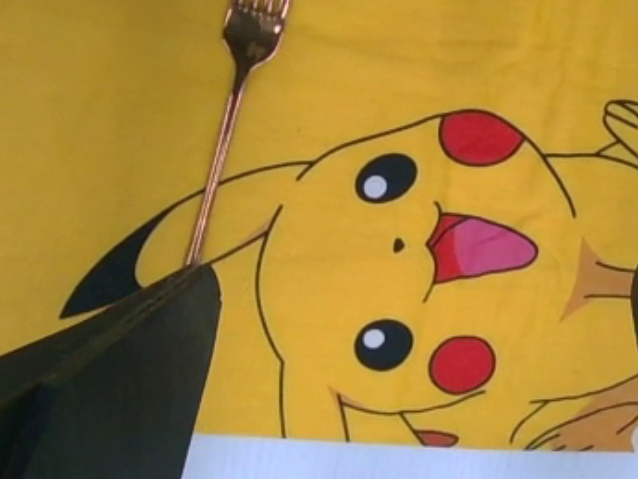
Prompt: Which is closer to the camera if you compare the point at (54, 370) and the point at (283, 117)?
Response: the point at (54, 370)

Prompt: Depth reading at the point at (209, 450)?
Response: 38.6 cm

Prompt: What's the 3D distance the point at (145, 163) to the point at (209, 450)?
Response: 15.5 cm

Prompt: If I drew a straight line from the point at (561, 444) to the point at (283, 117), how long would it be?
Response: 23.5 cm

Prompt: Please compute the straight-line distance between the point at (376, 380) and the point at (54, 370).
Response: 28.6 cm

